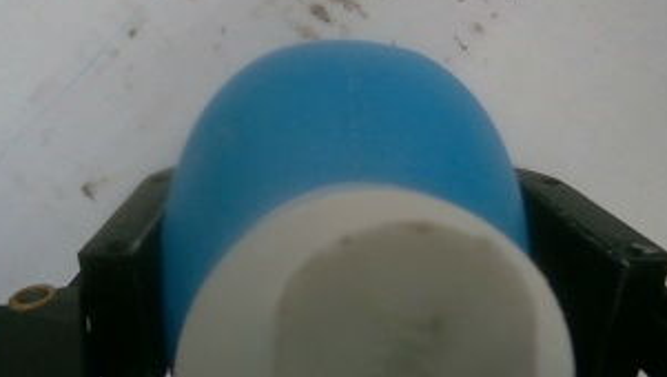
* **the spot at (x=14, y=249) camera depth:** 22 cm.
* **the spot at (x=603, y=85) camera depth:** 23 cm.
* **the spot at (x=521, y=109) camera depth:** 23 cm.
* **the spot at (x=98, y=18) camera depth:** 21 cm.
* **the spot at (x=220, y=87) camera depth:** 22 cm.
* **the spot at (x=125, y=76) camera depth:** 21 cm.
